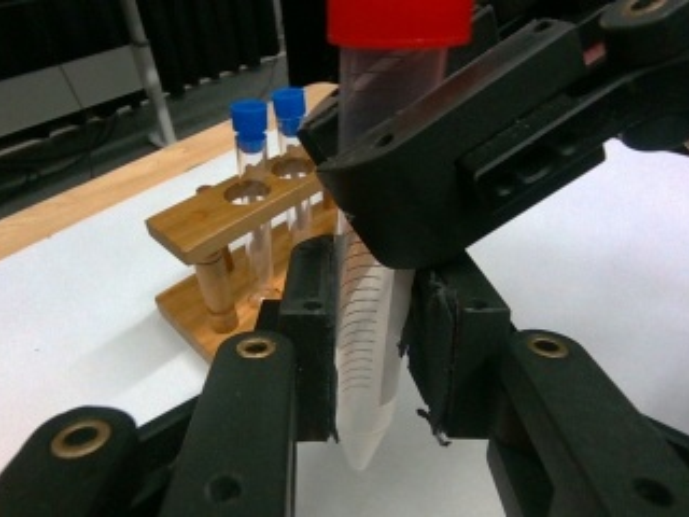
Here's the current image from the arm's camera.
### What's the range from the camera to the spot at pixel (487,291)?
About 78 millimetres

### how far away is the spot at pixel (181,100) from the camera in this shot
About 2201 millimetres

### Please report the distance between the lens and the spot at pixel (319,416).
About 82 millimetres

### Depth of the spot at pixel (11,160) from the viewer?
About 1802 millimetres

